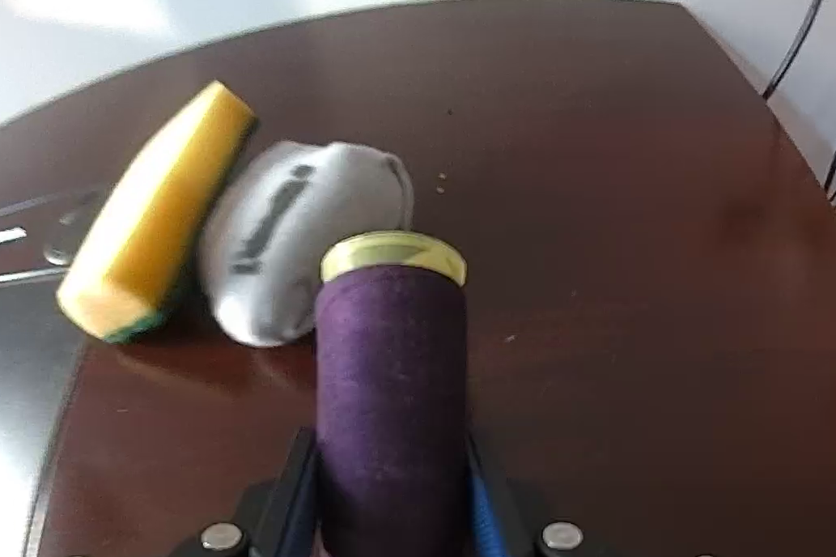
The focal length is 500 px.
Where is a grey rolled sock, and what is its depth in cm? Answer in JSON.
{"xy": [294, 244], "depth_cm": 16.5}
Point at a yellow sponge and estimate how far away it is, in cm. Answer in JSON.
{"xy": [164, 219], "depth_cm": 17.3}
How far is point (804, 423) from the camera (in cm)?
12.7
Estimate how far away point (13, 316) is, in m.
0.229
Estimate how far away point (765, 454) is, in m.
0.126
